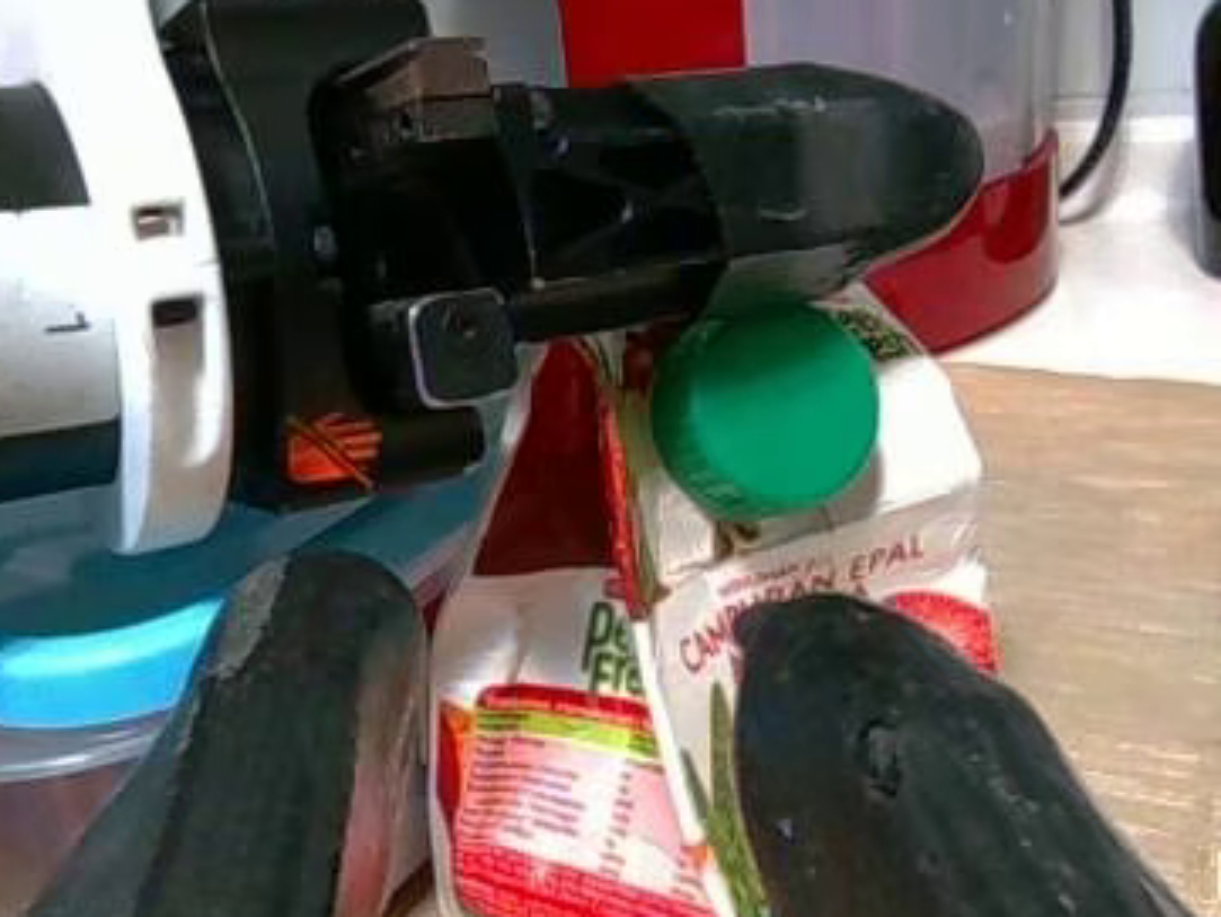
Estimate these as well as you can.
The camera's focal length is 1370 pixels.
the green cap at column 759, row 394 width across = 3.1 centimetres
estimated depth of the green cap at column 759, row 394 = 17.4 centimetres
